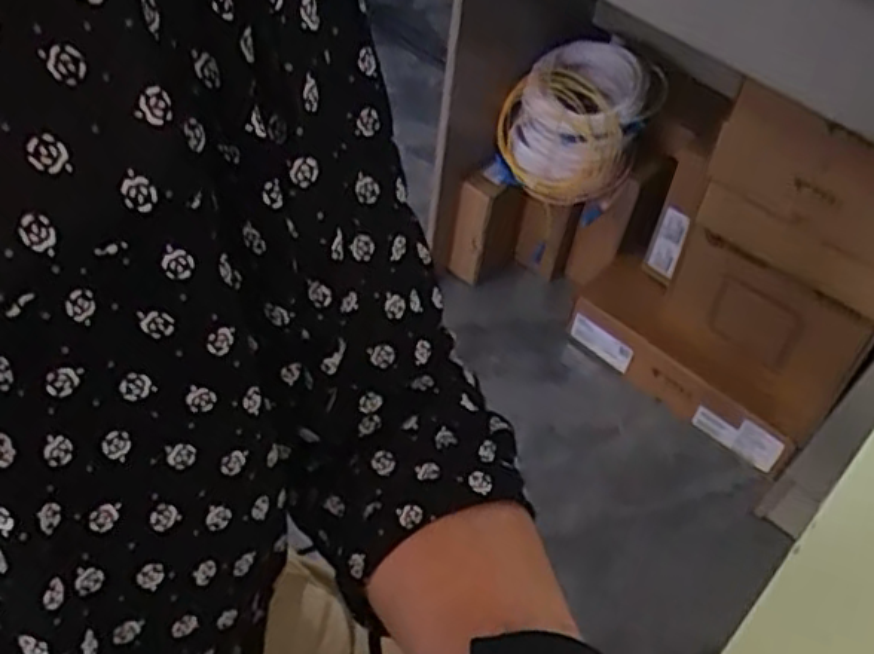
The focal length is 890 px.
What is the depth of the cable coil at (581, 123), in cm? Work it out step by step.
Endpoints: (614, 41), (537, 199)
True span ≈ 25.5 cm
Apparent span = √((614 - 537)² + (199 - 41)²) = 176 px
Depth = focal length × true span / apparent span = 890 × 25.5 / 176 = 128.9 cm
